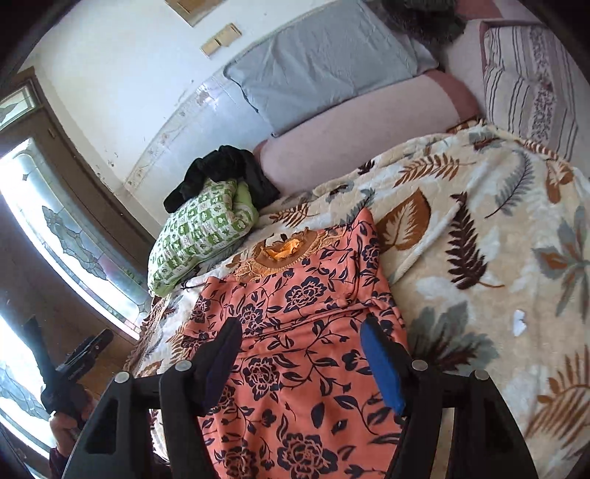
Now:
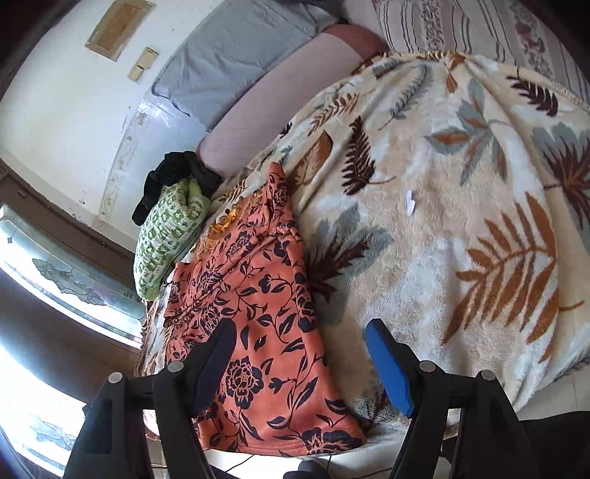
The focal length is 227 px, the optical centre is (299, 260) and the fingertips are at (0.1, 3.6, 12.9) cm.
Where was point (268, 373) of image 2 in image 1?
[346, 459]
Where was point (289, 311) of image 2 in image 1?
[383, 402]
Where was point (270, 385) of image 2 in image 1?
[347, 470]
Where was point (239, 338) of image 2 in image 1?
[307, 412]
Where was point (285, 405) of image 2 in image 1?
out of view
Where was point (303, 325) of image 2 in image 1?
[400, 422]
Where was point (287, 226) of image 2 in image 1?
[388, 302]
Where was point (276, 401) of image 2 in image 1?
out of view
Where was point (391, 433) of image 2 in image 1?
out of view
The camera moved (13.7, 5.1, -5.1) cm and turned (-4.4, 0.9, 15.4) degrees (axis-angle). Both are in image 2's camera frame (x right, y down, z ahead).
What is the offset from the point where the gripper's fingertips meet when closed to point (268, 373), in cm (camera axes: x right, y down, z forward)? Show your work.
Same point in image 1: (346, 459)
Lens distortion: too large to triangulate
Estimated depth ~ 23.7 cm
Right of the camera ~ -3.6 cm
Down from the camera ~ 13.1 cm
Offset = (right, down, depth) - fingertips = (-3.6, 13.1, 23.7) - (0.1, 3.6, 12.9) = (-3.7, 9.5, 10.8) cm
Between the fingers? no
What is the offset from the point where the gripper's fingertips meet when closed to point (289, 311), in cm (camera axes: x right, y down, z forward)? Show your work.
Same point in image 1: (383, 402)
Lens distortion: too large to triangulate
Estimated depth ~ 26.4 cm
Right of the camera ~ -1.2 cm
Down from the camera ~ 6.1 cm
Offset = (right, down, depth) - fingertips = (-1.2, 6.1, 26.4) - (0.1, 3.6, 12.9) = (-1.3, 2.5, 13.5) cm
Between the fingers? no
